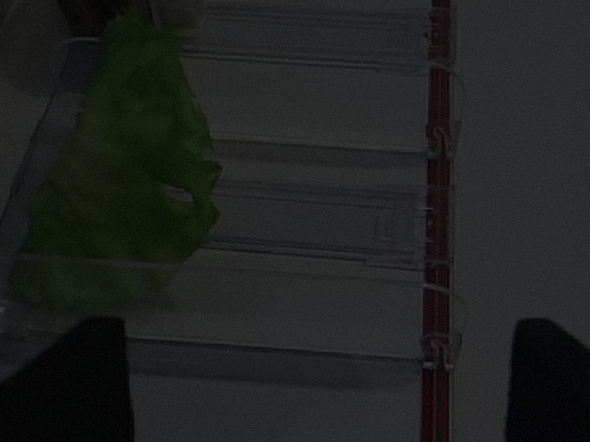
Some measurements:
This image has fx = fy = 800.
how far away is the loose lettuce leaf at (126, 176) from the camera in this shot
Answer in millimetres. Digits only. 287
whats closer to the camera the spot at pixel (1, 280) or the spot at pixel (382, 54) spot at pixel (1, 280)
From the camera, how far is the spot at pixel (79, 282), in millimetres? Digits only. 294
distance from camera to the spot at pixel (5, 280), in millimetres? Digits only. 312
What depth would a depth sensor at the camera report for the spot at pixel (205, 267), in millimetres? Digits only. 321
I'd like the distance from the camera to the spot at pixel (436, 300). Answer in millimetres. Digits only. 312
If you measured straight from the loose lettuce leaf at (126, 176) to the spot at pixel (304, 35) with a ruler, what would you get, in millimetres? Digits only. 154
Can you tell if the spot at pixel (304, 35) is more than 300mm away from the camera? Yes
